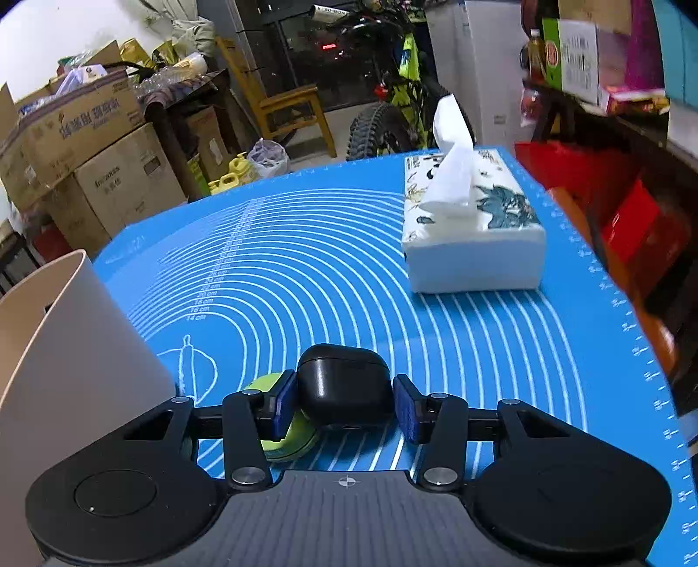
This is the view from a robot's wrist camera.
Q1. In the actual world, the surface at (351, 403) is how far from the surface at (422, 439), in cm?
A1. approx. 3.7 cm

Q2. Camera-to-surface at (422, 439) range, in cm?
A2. approx. 9.4 cm

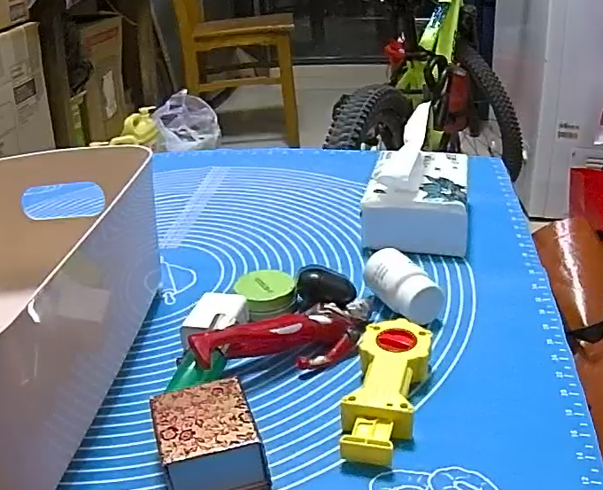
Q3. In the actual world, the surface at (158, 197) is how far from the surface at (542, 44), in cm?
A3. approx. 120.2 cm

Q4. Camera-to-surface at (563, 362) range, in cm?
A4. approx. 43.0 cm

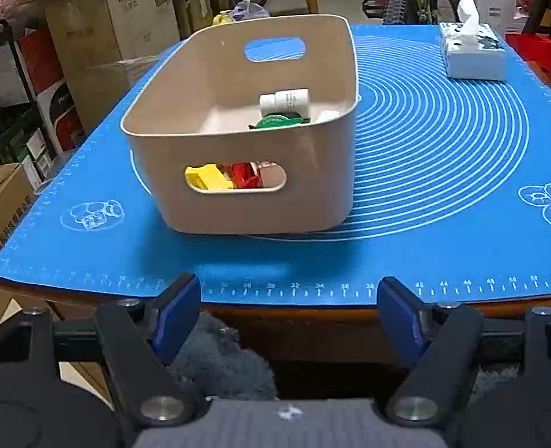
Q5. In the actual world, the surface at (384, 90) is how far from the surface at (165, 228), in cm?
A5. approx. 36.5 cm

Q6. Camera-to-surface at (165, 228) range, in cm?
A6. approx. 42.1 cm

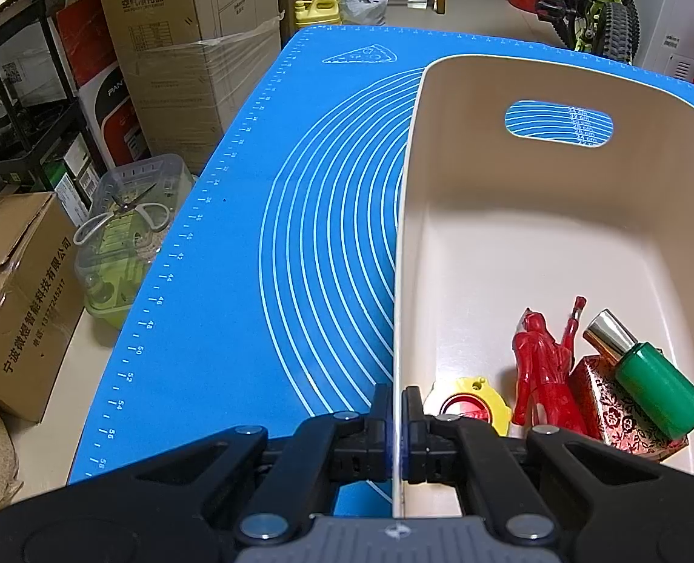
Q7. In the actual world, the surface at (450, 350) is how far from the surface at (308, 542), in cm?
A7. approx. 21.5 cm

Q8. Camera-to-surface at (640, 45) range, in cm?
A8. approx. 116.4 cm

